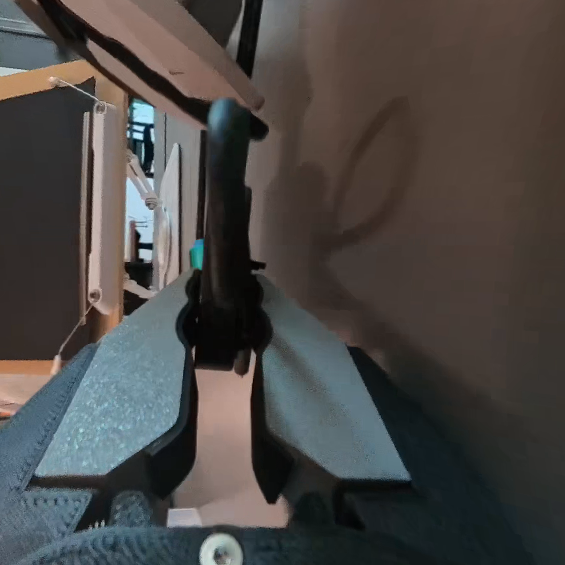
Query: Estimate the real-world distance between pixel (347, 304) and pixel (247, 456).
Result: 0.127 m
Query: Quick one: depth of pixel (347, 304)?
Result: 0.129 m
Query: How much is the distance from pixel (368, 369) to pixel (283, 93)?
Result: 0.146 m
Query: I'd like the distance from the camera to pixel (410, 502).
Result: 0.062 m
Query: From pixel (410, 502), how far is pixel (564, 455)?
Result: 0.030 m
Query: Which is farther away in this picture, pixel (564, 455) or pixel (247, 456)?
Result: Pixel (247, 456)
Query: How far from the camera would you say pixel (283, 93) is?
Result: 0.182 m
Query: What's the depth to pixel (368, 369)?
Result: 0.090 m
